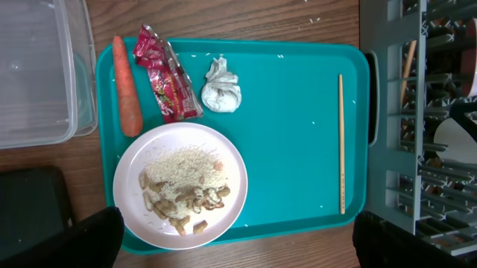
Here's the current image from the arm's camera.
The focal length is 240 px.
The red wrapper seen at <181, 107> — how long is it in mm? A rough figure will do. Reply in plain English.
My estimate is 122 mm.
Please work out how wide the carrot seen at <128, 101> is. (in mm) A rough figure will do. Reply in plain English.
23 mm, roughly.
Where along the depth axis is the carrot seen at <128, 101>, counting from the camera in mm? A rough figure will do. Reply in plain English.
Roughly 309 mm from the viewpoint.
